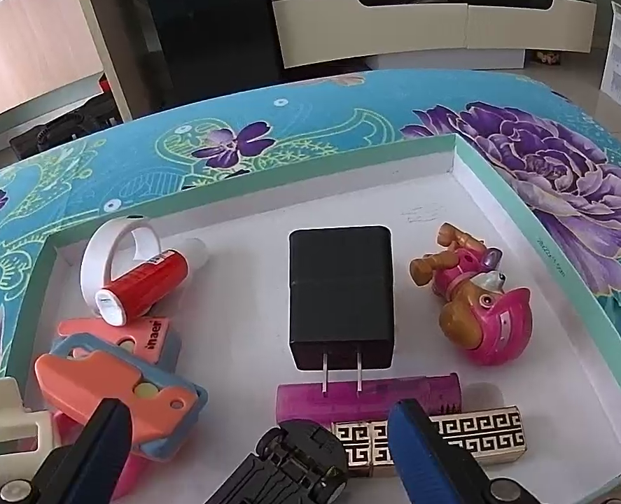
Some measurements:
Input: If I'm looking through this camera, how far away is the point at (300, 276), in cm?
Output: 16.2
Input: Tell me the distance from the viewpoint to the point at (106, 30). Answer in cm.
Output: 81.6
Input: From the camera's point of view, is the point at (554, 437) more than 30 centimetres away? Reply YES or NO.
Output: NO
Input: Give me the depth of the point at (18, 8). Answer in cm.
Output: 96.6
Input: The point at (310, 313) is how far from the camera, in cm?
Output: 15.3
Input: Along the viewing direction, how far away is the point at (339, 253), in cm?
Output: 16.6
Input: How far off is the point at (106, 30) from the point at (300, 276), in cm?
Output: 95.7
